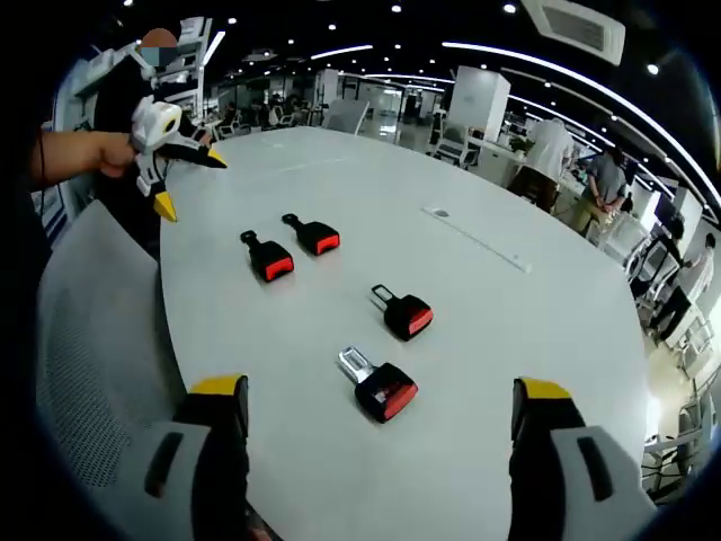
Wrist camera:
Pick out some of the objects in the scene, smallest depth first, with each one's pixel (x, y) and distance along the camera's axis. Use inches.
- black seat belt buckle: [383, 390]; 8.0 in
- black seat belt buckle: [407, 317]; 10.7 in
- black seat belt buckle: [268, 259]; 12.4 in
- black seat belt buckle: [318, 238]; 14.6 in
- white office chair: [344, 115]; 62.5 in
- white office chair: [453, 145]; 112.0 in
- white office chair: [236, 127]; 155.1 in
- white office chair: [275, 113]; 167.5 in
- white office chair: [284, 121]; 175.2 in

